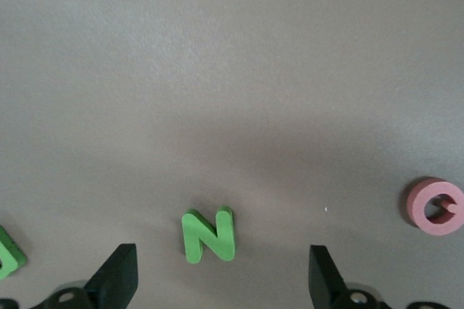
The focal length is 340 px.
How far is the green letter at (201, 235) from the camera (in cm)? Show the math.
Actual size ≈ 3.0 cm
Endpoints: (184, 237), (233, 233)
Size in the image = √((233 − 184)² + (237 − 233)²) = 49 px
Depth = focal length × actual size / size in the image = 340 × 3.0 / 49 = 20.8 cm
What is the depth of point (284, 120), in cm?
19.8
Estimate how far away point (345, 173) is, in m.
0.201
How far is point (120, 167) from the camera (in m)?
0.203
